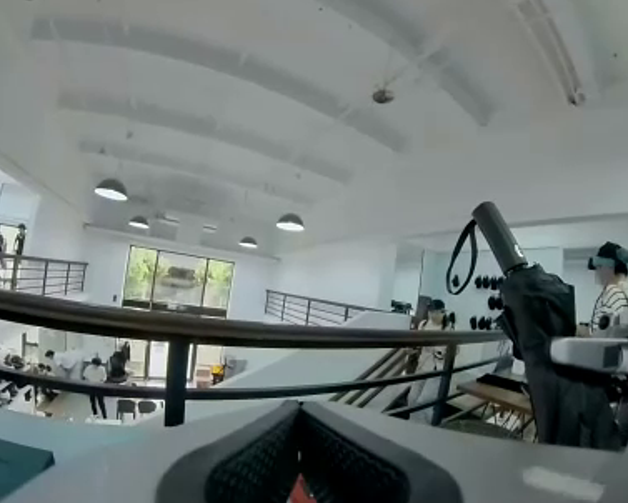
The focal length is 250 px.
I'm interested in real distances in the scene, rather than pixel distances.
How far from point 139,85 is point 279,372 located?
416.8cm

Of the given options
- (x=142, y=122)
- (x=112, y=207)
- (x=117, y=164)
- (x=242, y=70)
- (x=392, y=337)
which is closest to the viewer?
(x=392, y=337)

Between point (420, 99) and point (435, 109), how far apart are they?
26.5 centimetres

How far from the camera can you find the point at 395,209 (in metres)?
4.287

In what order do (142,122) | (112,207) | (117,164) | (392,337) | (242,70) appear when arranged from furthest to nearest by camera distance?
(112,207), (117,164), (142,122), (242,70), (392,337)

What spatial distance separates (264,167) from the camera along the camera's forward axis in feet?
15.751

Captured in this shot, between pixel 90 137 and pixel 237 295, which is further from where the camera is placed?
pixel 237 295

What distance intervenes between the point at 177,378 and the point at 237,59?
3487mm

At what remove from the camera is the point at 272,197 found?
5.796 meters

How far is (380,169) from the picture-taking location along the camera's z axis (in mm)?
4673

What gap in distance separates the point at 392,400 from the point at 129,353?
6.775 meters

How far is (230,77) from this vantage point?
2.894 meters

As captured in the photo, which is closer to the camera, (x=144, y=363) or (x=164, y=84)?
(x=164, y=84)

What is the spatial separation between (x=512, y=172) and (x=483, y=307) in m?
2.601

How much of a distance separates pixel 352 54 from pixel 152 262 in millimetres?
6242

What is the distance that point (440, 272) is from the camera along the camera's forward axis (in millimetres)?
4865

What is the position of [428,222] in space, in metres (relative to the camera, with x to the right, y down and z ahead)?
(1.755, -0.465, 3.713)

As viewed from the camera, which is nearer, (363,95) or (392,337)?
(392,337)

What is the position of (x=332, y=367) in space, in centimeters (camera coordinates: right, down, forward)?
(20.8, 122.2, 247.9)

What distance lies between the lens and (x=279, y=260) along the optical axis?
676.3cm

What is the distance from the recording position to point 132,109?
3.190m

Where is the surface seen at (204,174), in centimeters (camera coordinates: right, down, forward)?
(-219.4, -161.1, 474.7)

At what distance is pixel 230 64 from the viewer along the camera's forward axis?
271.5 cm
